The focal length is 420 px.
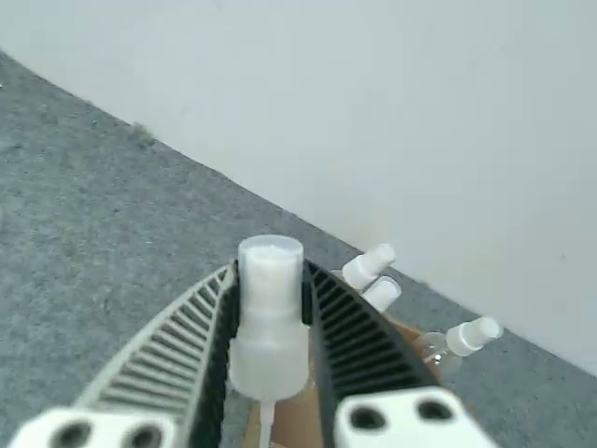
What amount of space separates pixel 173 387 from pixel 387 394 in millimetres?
41

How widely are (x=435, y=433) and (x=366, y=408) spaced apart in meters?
0.011

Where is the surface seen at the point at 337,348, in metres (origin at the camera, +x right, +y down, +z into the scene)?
(0.010, 0.028, 0.094)

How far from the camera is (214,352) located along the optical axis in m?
0.094

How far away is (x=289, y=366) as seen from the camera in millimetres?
132

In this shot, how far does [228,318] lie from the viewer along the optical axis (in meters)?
0.112

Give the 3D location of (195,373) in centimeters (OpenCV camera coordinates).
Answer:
(-1.9, 3.0, 8.5)

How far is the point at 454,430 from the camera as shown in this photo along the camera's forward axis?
0.227ft

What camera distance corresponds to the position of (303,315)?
0.128 metres

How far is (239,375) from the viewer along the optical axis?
0.435 ft

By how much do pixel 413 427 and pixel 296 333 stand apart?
6.3cm

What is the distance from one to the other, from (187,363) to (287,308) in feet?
0.143

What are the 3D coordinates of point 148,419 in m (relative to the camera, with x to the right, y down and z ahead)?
(-0.024, 0.033, 0.071)

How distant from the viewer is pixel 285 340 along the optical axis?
0.128 metres

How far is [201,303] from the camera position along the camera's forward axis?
0.361 ft

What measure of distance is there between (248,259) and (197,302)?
20 mm

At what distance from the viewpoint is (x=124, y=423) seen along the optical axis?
2.72 inches

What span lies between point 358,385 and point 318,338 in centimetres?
1.7
